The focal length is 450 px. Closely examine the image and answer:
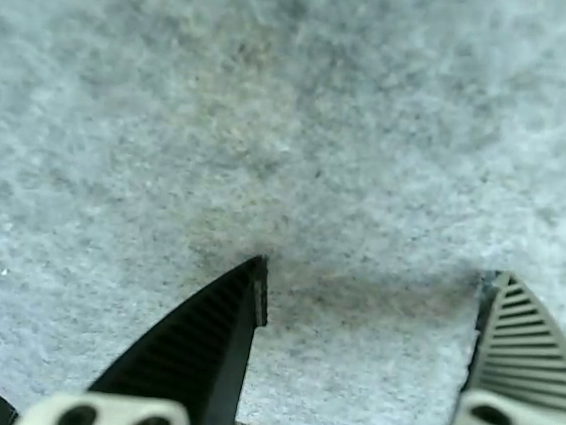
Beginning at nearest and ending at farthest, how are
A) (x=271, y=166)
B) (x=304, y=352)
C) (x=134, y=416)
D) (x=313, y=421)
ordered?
1. (x=134, y=416)
2. (x=271, y=166)
3. (x=304, y=352)
4. (x=313, y=421)

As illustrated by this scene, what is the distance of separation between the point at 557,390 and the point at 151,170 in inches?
3.47

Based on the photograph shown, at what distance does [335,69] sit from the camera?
7.3 cm

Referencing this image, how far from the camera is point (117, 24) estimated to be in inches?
2.89

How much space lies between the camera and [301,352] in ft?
0.536

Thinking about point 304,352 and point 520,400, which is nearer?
point 520,400

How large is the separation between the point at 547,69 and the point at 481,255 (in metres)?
0.049

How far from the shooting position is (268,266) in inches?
4.82

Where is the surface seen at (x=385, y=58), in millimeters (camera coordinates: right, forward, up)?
(16, 70, 24)

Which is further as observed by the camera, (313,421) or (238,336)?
(313,421)

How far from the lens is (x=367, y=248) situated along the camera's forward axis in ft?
0.356

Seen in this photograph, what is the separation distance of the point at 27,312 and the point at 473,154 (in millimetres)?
171

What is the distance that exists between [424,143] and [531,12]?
0.087 ft

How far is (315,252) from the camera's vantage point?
0.114 meters

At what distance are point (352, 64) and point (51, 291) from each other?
135 mm

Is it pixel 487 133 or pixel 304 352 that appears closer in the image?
pixel 487 133

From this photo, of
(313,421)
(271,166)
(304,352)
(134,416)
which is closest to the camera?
(134,416)

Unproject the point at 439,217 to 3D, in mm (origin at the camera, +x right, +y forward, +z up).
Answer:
(34, 96, -1)

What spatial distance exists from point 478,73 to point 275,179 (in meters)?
0.043

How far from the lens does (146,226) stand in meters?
0.117

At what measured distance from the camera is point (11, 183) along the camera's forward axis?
11.3 centimetres

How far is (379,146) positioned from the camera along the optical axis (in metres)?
0.084

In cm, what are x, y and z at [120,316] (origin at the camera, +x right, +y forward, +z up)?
(-5.9, 16.4, -3.7)
